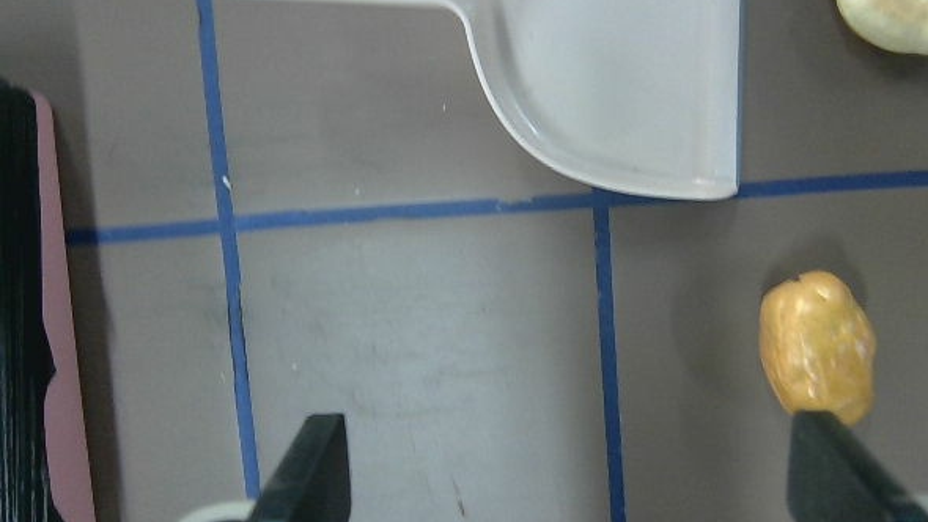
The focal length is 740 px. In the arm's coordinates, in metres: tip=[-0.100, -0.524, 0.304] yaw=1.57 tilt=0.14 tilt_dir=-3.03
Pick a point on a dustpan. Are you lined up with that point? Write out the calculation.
Dustpan: at (614, 38)
Going straight down, the gripper lands at: (554, 281)
Error right in the image ≈ 0.038 m
Error up in the image ≈ 0.150 m
Image right, in the arm's axes = (cos(yaw), sin(yaw)) = (cos(1.57), sin(1.57)) = (0.001, 1.000)
Image up, in the arm's axes = (-sin(yaw), cos(yaw)) = (-1.000, 0.001)
Move = error right · image right + error up · image up = 0.038 · (0.001, 1.000) + 0.150 · (-1.000, 0.001) = (-0.150, 0.038) m
Target = tip + move = (-0.100, -0.524) + (-0.150, 0.038) = (-0.250, -0.486) m
Distance to move = √((-0.150)² + 0.038²) = 0.155 m
Lined up (within 0.02 m)? 0.155 ≥ 0.02, so no
